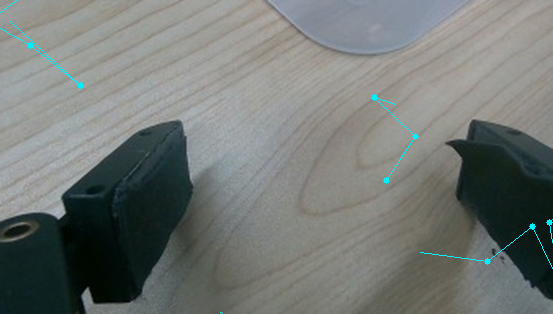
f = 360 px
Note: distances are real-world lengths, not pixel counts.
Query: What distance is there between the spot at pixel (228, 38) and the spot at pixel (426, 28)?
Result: 7.2 cm.
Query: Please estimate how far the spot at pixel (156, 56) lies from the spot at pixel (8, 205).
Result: 6.3 cm.
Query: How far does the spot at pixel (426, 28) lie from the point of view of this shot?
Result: 12.5 cm.
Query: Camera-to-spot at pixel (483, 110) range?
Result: 11.1 cm.
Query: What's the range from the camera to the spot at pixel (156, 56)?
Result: 12.5 cm.
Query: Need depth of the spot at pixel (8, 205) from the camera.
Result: 10.7 cm.
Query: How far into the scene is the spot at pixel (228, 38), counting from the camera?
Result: 12.7 cm.
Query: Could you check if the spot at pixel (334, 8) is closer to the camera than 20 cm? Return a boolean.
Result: True
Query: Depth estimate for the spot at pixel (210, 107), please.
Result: 11.6 cm.
